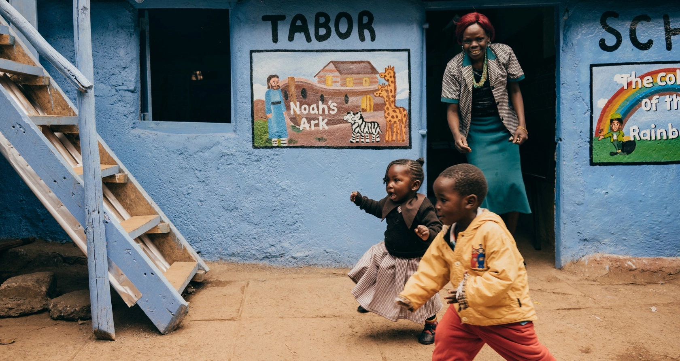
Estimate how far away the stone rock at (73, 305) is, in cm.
343.8
